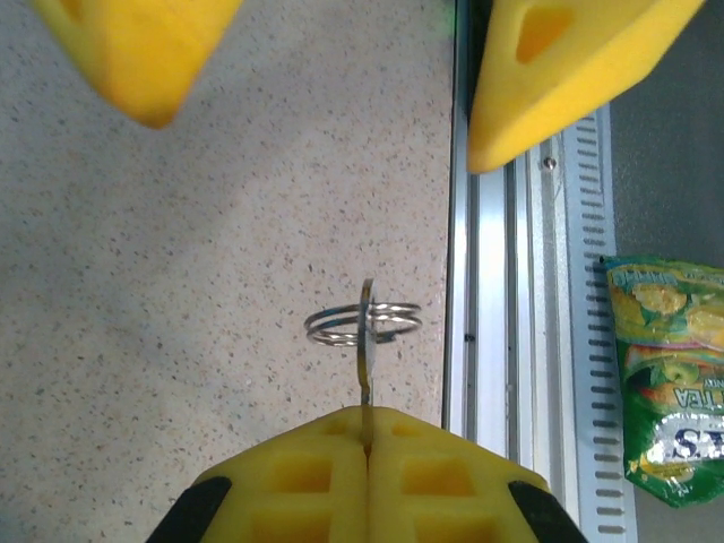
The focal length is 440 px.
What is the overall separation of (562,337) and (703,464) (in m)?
0.108

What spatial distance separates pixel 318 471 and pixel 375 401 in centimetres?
22.2

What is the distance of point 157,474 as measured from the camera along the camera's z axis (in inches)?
10.45

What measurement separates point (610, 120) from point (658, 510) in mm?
297

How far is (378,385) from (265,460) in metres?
0.228

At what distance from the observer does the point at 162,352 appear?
28.4cm

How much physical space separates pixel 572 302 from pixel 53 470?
0.357 meters

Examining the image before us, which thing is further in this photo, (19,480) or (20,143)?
(20,143)

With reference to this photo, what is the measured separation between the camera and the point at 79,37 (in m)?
0.062

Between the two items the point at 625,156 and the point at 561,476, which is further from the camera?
the point at 625,156

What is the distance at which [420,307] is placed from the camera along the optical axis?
0.304 meters

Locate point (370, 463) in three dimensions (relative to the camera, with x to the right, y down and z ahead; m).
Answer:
(0.001, 0.031, 0.071)

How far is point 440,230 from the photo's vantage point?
1.065 feet

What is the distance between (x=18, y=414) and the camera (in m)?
0.266

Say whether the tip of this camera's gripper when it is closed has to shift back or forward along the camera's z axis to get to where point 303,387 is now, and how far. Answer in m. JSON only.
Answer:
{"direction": "forward", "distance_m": 0.194}

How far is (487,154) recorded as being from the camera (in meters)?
0.057

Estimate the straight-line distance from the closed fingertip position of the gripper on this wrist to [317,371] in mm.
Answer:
202

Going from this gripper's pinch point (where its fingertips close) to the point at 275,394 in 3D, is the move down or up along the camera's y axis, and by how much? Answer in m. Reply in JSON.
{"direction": "down", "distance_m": 0.045}

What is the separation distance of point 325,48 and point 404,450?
35.4 cm

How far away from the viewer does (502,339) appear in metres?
0.308

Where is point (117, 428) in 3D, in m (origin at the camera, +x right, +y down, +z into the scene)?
(-0.151, 0.097, 0.270)

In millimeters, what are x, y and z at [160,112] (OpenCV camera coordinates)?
(-36, -28, 78)

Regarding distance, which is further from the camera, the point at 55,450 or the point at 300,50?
the point at 300,50

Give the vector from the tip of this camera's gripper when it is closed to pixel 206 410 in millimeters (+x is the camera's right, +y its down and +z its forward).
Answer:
(-100, 54, 184)

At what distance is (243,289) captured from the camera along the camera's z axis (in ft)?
0.982
